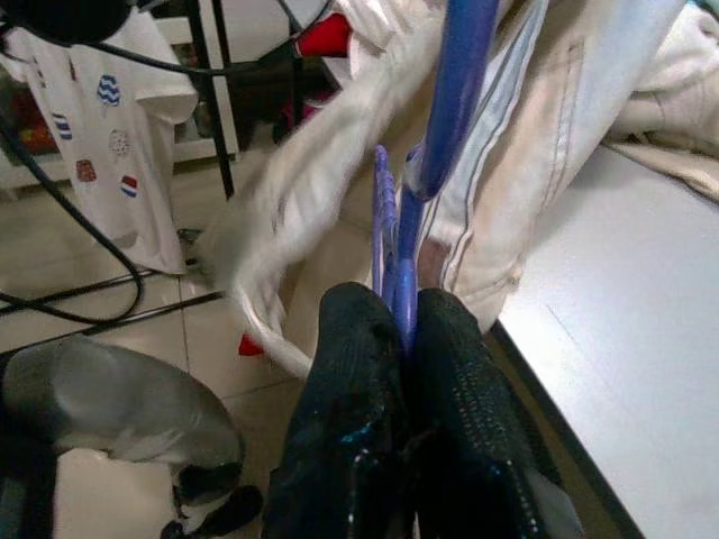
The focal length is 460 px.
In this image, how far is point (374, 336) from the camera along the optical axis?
71mm

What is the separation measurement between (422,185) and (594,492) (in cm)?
23.7

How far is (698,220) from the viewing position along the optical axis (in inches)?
15.04

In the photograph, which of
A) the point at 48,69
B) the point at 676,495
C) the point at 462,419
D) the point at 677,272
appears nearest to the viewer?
the point at 462,419

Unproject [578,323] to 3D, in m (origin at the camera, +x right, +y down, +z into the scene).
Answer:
(0.142, 0.039, 0.297)

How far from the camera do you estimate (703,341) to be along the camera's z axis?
29.8 centimetres

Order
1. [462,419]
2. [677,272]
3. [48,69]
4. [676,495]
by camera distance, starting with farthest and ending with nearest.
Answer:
[48,69] → [677,272] → [676,495] → [462,419]

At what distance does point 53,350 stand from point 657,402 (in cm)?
47.9

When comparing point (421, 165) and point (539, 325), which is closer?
point (421, 165)

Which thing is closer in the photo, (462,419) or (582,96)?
(462,419)

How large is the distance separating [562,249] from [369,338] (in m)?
0.31

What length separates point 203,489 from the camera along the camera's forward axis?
0.68 meters

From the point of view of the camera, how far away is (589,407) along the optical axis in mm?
259

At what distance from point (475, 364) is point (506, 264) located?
248 millimetres

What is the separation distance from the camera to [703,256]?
35.3cm

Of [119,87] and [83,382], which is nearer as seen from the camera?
[83,382]

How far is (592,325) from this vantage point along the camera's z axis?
0.30m

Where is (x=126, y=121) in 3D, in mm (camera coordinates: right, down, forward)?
(-419, -257, 819)

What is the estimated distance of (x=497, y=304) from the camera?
29.5 cm

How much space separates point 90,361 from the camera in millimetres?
432

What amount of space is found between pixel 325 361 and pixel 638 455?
0.25 metres

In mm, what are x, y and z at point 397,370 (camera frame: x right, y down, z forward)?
(6, 16, 69)

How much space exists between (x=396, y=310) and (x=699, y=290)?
0.34 meters
